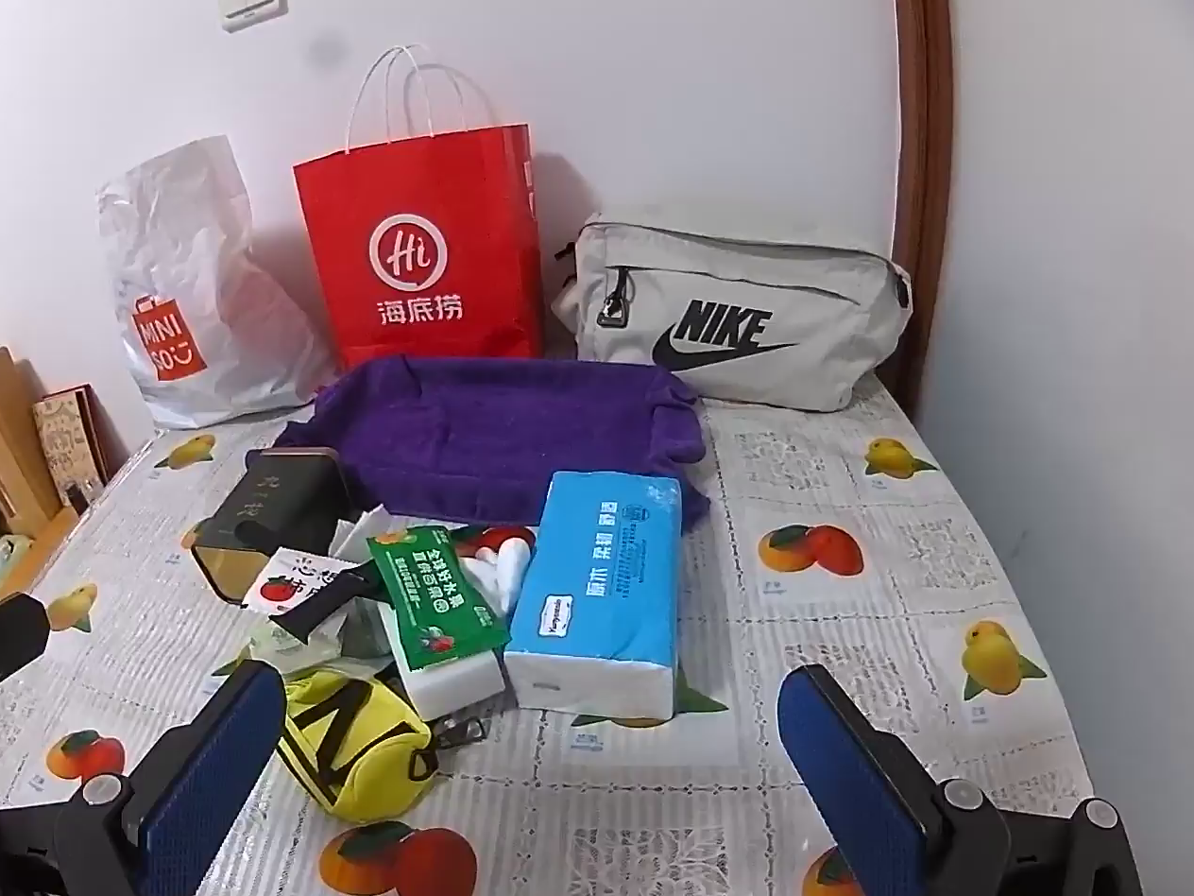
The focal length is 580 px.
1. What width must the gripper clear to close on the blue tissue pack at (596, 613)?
From the image, the width of the blue tissue pack at (596, 613) is estimated at 8.5 cm.
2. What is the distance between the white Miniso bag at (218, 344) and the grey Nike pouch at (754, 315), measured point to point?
The distance from the white Miniso bag at (218, 344) to the grey Nike pouch at (754, 315) is 54.6 cm.
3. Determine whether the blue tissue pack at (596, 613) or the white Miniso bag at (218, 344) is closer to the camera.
When the blue tissue pack at (596, 613) and the white Miniso bag at (218, 344) are compared by distance to the camera, the closer is the blue tissue pack.
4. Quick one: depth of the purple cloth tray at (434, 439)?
The z-distance from the camera to the purple cloth tray at (434, 439) is 54.1 cm.
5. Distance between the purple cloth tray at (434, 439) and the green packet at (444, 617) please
The direct distance between the purple cloth tray at (434, 439) and the green packet at (444, 617) works out to 26.5 cm.
